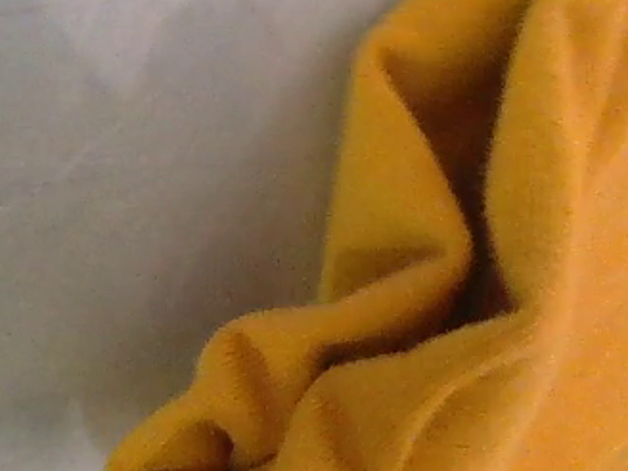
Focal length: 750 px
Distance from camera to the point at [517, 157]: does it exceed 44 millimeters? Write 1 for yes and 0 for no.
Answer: 1
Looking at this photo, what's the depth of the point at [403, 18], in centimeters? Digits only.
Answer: 7.6
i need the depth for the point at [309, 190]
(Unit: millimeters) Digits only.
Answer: 87
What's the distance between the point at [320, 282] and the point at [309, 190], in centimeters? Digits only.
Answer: 1.1
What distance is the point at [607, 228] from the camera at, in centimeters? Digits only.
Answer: 11.3
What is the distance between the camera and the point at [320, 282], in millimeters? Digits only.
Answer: 90
